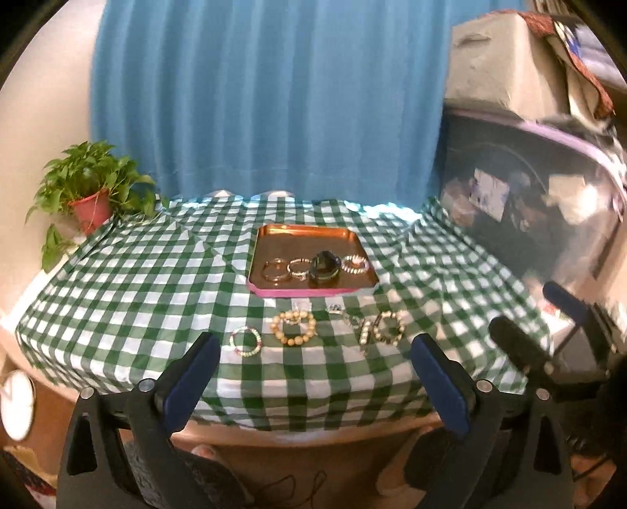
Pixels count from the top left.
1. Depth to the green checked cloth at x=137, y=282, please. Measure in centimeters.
It's about 39.6cm away.
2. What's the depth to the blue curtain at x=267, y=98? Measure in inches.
It's about 23.2in away.
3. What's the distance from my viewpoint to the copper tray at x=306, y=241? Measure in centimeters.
58.6cm.
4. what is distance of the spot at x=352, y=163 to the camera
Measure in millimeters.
About 687mm from the camera.
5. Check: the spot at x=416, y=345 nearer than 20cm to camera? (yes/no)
Yes.
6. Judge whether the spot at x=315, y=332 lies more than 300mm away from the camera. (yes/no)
Yes.
